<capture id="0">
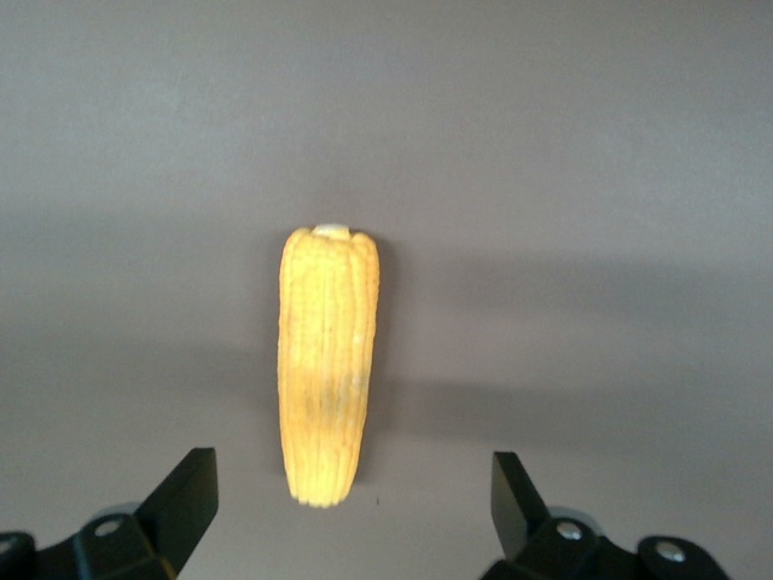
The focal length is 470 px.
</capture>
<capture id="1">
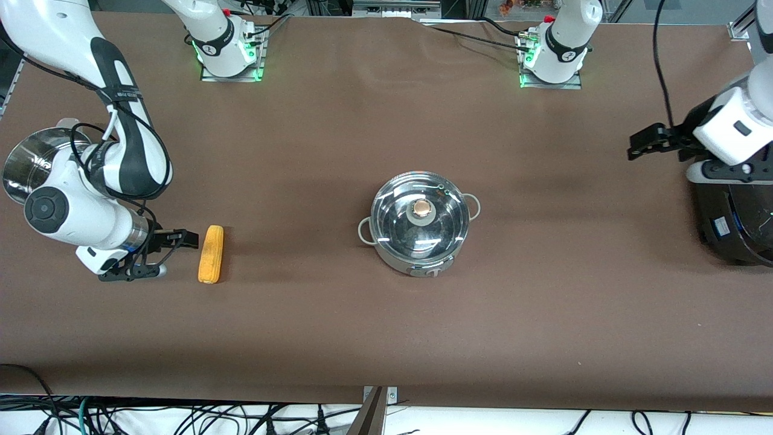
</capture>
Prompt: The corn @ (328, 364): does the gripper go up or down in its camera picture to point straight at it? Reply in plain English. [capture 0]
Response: Up, in the image.

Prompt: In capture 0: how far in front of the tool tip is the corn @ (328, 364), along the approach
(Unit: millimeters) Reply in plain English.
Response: Roughly 70 millimetres ahead of the tips.

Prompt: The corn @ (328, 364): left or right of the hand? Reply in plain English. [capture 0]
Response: It's left for the corn @ (328, 364).

